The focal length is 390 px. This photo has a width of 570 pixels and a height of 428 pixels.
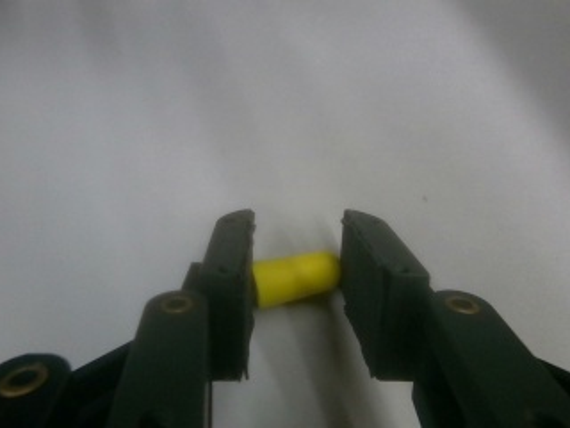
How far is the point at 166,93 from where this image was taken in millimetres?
135

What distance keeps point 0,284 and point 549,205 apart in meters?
0.17

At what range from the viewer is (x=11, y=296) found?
10.6 cm

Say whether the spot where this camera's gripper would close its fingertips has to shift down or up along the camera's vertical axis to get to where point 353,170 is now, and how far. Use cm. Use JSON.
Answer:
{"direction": "up", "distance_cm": 2.0}

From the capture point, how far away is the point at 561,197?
12.5 cm

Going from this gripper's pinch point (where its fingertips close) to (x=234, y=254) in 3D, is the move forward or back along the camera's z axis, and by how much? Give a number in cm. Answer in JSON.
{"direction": "back", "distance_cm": 3.7}

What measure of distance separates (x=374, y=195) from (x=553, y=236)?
0.05 metres

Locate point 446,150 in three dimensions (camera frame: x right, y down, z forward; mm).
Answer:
(53, -21, 130)

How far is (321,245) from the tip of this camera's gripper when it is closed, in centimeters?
0.9

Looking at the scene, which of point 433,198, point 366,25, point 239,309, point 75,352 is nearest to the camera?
point 239,309

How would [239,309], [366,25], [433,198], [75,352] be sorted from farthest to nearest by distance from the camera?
[366,25] > [433,198] > [75,352] > [239,309]

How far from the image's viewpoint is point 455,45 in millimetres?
148

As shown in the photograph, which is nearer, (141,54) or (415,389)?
(415,389)

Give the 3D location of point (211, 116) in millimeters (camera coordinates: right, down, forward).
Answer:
(-26, -33, 132)

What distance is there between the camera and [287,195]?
12.2 centimetres

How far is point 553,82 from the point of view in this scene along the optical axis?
0.467 feet

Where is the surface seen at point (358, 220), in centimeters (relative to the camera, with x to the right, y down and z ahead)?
(1.6, 0.1, 8.8)

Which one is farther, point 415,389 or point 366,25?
point 366,25

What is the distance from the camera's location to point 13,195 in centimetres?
11.8

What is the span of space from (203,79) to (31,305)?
3.62 inches

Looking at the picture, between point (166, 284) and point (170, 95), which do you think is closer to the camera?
point (166, 284)

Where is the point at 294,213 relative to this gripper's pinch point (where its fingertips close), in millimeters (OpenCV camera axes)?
(1, -7, 7)

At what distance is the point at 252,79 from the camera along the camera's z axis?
13.9 cm

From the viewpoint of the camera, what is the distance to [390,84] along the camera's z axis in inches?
5.50

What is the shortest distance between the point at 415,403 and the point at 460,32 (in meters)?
0.14

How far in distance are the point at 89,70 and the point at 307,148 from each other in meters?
0.09

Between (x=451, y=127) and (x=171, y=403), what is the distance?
123mm
